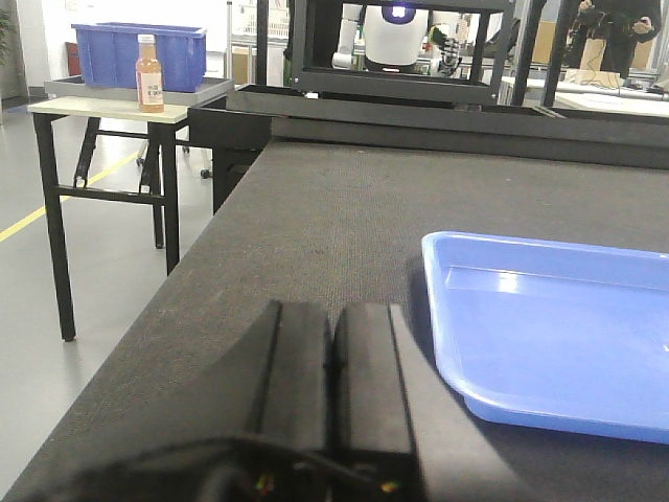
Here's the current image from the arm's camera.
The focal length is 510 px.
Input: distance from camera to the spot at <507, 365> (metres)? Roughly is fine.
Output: ~0.39 metres
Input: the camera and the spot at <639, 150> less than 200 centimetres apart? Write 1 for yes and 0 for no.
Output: 1
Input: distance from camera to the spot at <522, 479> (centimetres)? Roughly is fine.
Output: ~29 centimetres
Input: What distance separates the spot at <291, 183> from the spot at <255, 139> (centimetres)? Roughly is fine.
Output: ~35 centimetres
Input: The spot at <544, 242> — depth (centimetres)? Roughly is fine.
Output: ~53 centimetres
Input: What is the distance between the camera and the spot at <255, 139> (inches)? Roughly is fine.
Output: ~42 inches
